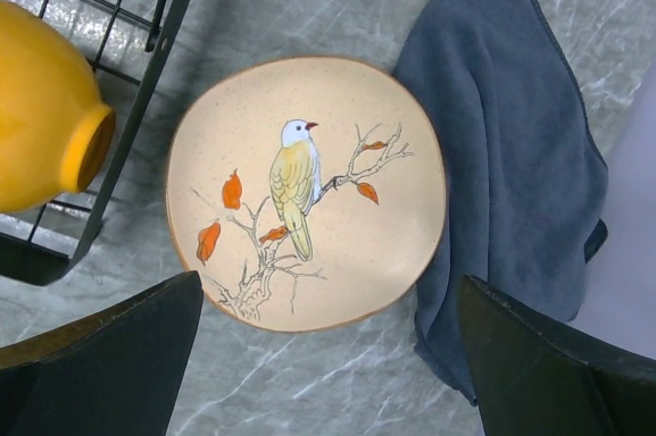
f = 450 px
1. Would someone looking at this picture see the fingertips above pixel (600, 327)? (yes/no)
yes
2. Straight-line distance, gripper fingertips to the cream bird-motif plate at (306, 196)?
~19.0 cm
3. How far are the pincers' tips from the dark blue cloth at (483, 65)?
~26.0 cm
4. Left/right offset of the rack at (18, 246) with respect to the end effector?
left 20.2 cm
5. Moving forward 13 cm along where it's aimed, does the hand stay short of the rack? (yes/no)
no
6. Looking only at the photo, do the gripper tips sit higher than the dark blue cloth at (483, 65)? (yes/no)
no
